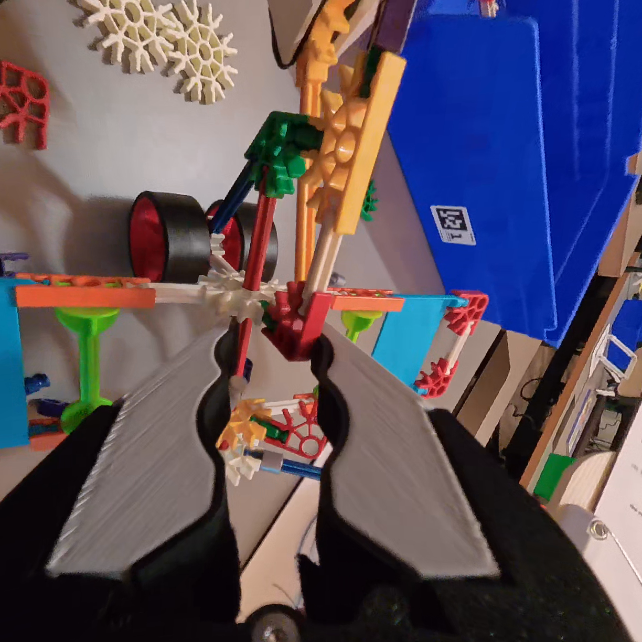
Ranking the surface at x=259, y=479 and the surface at x=487, y=407 by depth, the farther comes out as the surface at x=487, y=407.
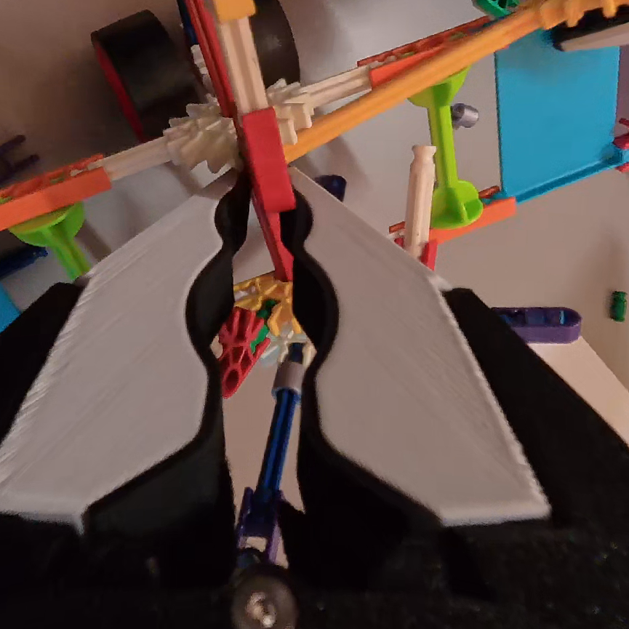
Ranking the surface at x=496, y=297 and the surface at x=481, y=566 by depth, the farther comes out as the surface at x=496, y=297.
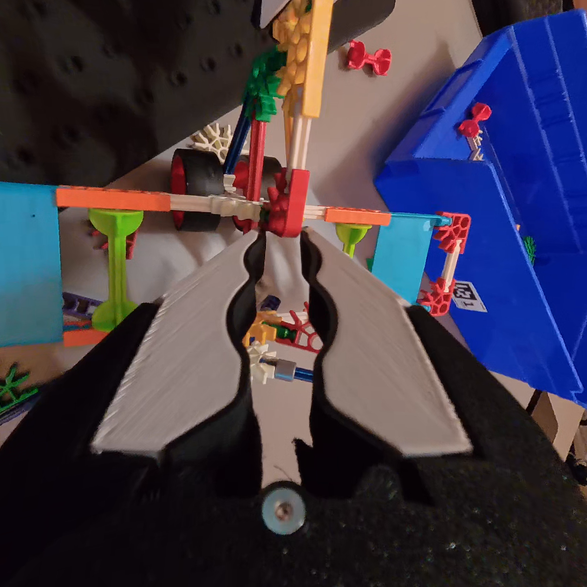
Ranking the surface at x=451, y=170 and the surface at x=87, y=245 by depth, the farther comes out as the surface at x=451, y=170.
